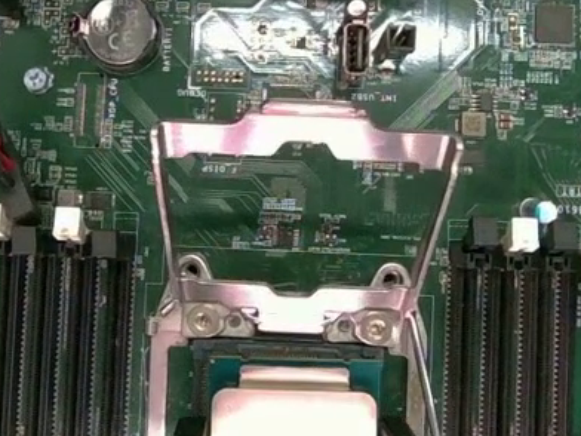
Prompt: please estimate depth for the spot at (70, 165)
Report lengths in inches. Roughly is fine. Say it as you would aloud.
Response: Six inches.

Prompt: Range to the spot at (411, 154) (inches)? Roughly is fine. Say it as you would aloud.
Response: Six inches.

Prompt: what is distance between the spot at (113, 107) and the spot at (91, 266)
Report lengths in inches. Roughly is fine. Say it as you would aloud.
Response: Two inches.

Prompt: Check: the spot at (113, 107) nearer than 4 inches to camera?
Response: No.

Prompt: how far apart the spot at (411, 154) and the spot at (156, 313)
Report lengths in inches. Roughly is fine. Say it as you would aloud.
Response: Three inches.

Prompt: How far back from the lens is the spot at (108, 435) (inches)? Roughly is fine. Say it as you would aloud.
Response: Six inches.

